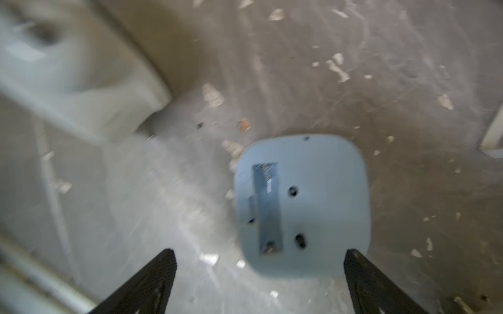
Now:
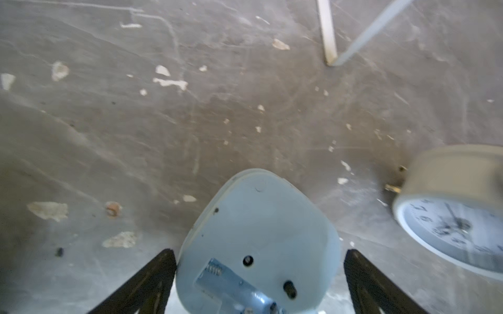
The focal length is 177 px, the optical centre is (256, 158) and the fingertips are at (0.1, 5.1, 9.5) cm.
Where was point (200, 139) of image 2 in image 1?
[329, 125]
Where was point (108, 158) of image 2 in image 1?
[264, 91]
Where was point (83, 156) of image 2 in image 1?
[251, 78]
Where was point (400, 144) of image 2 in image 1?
[500, 275]
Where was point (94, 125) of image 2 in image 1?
[271, 63]
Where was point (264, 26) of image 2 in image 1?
[443, 77]
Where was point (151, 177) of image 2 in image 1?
[279, 124]
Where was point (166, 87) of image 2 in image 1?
[332, 71]
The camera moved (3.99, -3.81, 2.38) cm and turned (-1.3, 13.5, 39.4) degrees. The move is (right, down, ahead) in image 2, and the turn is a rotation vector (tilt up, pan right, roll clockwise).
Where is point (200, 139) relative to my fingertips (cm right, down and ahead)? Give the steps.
In image 1: (329, 125)
Lens distortion: small
With the camera's turn undone = (329, 125) rotated by (1.3, -13.5, -39.4) degrees = (251, 99)
Parallax in x = 251 − 200 = 51 px
Pixels from centre = 251 − 256 = -5 px
Depth = (focal length × move right − pixels from centre × move ahead) / parallax = (177 × 3.99 − (-5) × 2.38) / 51 = (706.23 − (-11.9)) / 51 = 718.13 / 51 = 14.1 cm
Right of the camera = (x − centre x) × depth / focal length = (200 − 256) × 14.1 / 177 = -4.5 cm
Down from the camera = (y − centre y) × depth / focal length = (139 − 158) × 14.1 / 177 = -1.5 cm
From the fingertips = (right, down, depth) − fingertips = (-4.5, -1.5, 14.1) − (0.1, 5.1, 9.5) = (-4.6, -6.6, 4.6) cm
If I closed now, would that point be between the fingertips? no
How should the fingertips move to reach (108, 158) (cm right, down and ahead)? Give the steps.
In image 1: (264, 91)
Lens distortion: small
With the camera's turn undone = (264, 91) rotated by (1.3, -13.5, -39.4) degrees = (176, 108)
Parallax in x = 176 − 108 = 68 px
Pixels from centre = 176 − 256 = -80 px
Depth = (focal length × move right − pixels from centre × move ahead) / parallax = (177 × 3.99 − (-80) × 2.38) / 68 = (706.23 − (-190.4)) / 68 = 896.63 / 68 = 13.2 cm
Right of the camera = (x − centre x) × depth / focal length = (108 − 256) × 13.2 / 177 = -11.0 cm
Down from the camera = (y − centre y) × depth / focal length = (158 − 158) × 13.2 / 177 = 0.0 cm
From the fingertips = (right, down, depth) − fingertips = (-11.0, 0.0, 13.2) − (0.1, 5.1, 9.5) = (-11.1, -5.1, 3.7) cm
If I closed now, would that point be between the fingertips? no
